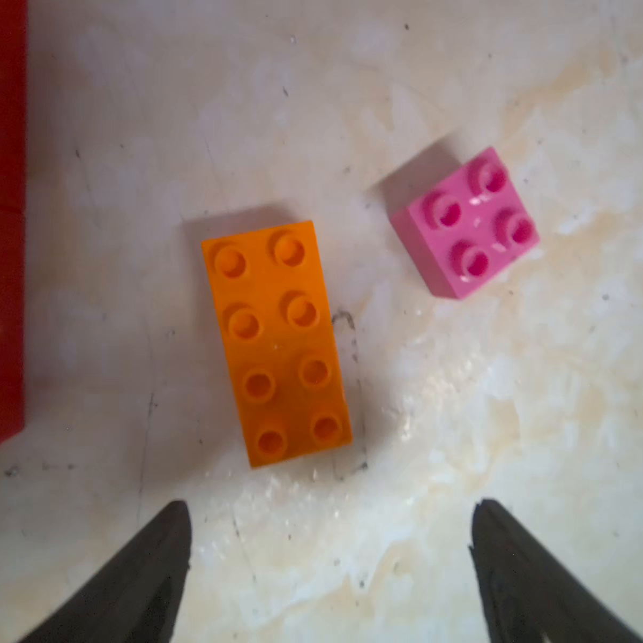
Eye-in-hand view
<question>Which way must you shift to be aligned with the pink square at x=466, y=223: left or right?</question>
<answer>Should be right.</answer>
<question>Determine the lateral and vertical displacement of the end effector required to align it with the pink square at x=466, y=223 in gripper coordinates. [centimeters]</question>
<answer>Shift 4.1 cm to the right and 6.3 cm up.</answer>
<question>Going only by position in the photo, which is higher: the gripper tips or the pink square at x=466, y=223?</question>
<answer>In the photo, the pink square at x=466, y=223 appears higher than the gripper tips.</answer>
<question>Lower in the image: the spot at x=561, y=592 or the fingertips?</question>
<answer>The spot at x=561, y=592 is lower in the image.</answer>
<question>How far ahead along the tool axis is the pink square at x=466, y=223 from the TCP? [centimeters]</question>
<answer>4.5 cm in the pointing direction.</answer>
